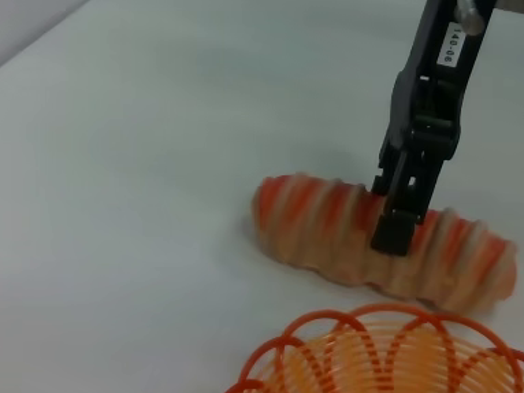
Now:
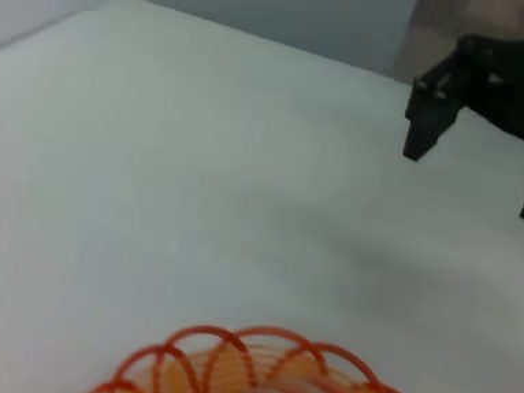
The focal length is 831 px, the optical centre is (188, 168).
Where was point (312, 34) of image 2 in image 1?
out of view
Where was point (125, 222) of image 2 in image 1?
[210, 197]
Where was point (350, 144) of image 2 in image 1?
hidden
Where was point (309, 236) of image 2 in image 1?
hidden
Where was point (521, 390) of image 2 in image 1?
out of view
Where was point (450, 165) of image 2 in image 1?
out of view
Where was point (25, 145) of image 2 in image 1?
[96, 128]
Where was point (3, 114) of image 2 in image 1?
[68, 97]
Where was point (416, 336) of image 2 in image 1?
out of view
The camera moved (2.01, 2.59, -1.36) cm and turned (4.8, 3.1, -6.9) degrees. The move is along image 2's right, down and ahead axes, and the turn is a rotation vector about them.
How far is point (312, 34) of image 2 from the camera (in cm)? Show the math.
Match in image 1: out of view, so can't triangulate
Depth by eye ~ 92.0 cm
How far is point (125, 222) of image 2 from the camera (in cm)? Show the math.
Match in image 1: (210, 197)
Lens distortion: small
Corrected for the turn = (210, 197) rotated by (-4.8, -3.1, 6.9) degrees = (157, 267)
Parallax in y = 267 - 222 = 45 px
Pixels from centre = 267 - 168 = 99 px
Depth = (focal length * move down - pixels from centre * move ahead) / parallax = (831 * 2.59 - 99 * (-1.36)) / 45 = (2152.29 - (-134.64)) / 45 = 2286.93 / 45 = 50.8 cm
